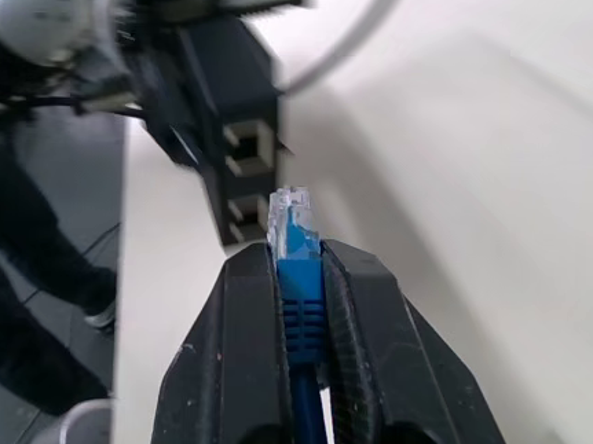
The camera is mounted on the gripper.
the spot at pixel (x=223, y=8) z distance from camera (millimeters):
181
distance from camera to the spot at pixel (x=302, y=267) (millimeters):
87
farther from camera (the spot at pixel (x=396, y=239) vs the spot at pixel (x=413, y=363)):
spot at pixel (x=396, y=239)
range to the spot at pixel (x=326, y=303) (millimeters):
85
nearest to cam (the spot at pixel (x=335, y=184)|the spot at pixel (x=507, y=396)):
spot at pixel (x=507, y=396)
